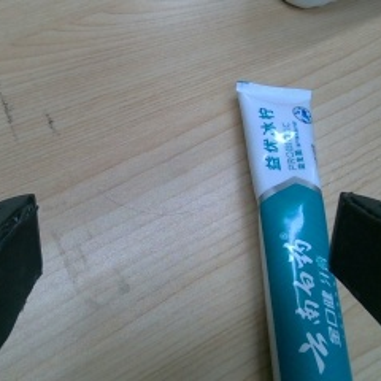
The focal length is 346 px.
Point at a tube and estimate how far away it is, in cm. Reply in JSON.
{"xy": [294, 256], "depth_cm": 15.3}
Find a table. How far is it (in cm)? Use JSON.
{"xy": [129, 119], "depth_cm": 20.0}
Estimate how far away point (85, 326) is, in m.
0.16
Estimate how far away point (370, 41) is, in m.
0.23
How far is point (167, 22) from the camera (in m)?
0.23
